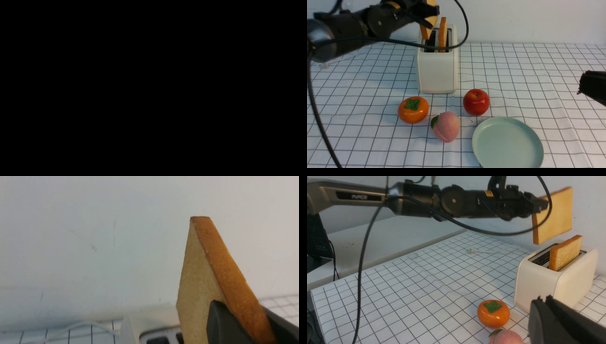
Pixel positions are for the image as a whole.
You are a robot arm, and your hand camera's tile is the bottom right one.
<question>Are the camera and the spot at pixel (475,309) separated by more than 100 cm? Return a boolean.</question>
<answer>False</answer>
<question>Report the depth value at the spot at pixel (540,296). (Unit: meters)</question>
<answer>0.530</answer>
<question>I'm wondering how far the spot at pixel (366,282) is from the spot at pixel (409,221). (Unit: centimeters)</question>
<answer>82.9</answer>
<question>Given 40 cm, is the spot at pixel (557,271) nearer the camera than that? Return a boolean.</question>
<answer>False</answer>
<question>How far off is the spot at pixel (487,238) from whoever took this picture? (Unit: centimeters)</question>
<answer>113.5</answer>
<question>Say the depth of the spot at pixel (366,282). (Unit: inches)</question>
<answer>33.7</answer>
